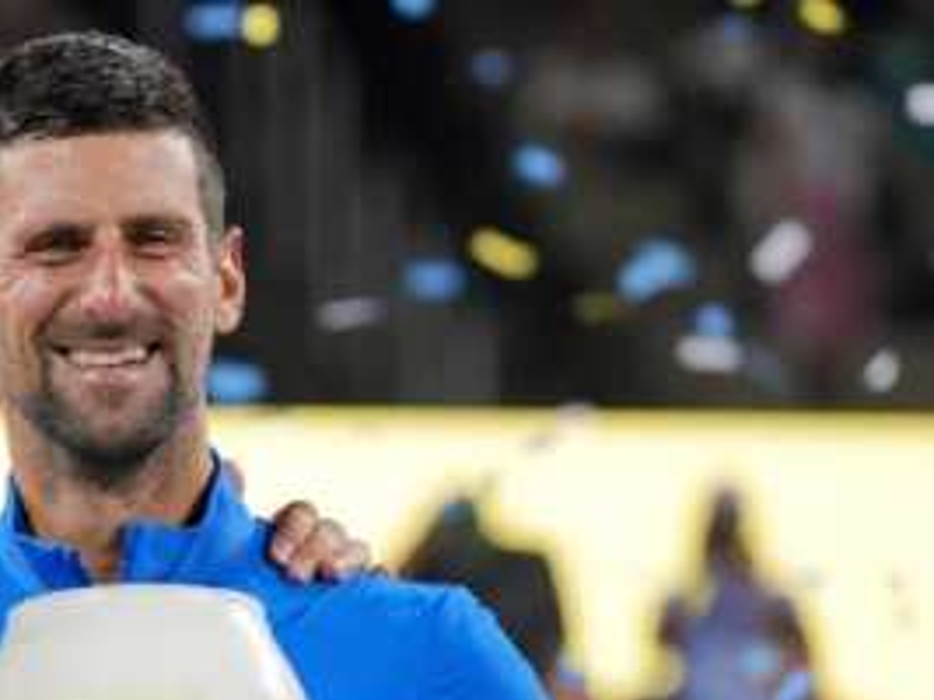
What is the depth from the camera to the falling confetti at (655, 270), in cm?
1859.4
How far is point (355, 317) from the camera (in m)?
17.812
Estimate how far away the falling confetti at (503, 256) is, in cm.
1848.4
